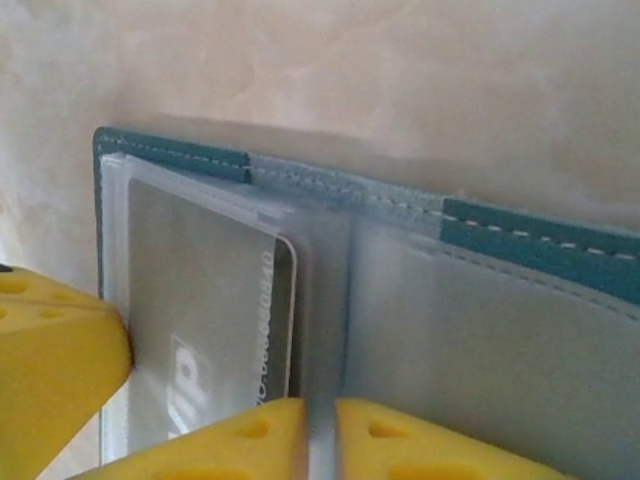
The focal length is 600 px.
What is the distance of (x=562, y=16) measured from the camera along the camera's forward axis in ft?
0.22

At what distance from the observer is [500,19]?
0.07 metres

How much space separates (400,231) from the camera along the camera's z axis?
0.09m

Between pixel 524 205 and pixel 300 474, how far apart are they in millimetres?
51

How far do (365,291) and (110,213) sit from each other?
68 millimetres

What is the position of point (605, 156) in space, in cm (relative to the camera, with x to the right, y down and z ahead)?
(3.3, -1.0, 6.9)

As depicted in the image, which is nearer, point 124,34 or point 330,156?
point 330,156

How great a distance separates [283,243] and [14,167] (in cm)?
14.1

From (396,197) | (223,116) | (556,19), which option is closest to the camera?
(556,19)

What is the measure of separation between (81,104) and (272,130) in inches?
2.87

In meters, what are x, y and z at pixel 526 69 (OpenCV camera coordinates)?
(0.025, -0.021, 0.073)

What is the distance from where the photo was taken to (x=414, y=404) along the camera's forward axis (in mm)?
94

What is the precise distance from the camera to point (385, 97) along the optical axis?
8.8cm

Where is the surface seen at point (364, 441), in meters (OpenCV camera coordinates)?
(0.005, 0.025, 0.076)

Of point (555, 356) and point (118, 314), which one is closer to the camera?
point (555, 356)

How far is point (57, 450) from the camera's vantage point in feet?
0.39

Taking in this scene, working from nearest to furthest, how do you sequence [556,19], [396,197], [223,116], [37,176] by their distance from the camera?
[556,19]
[396,197]
[223,116]
[37,176]

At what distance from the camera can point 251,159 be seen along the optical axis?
0.364 feet

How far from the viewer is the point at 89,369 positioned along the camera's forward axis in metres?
0.13

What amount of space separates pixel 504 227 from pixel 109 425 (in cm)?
12.0

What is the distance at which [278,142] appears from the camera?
106 mm

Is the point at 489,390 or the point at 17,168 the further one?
the point at 17,168

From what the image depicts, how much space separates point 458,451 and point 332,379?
0.097 feet
